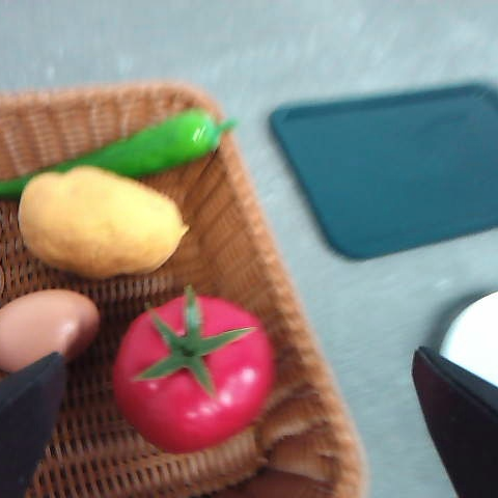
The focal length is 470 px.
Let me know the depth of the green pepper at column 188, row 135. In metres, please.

~0.302 metres

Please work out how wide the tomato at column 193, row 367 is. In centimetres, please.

~8.0 centimetres

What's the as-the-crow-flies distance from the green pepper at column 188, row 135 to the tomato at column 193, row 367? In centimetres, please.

~15.3 centimetres

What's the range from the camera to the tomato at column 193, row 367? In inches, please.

~8.7 inches

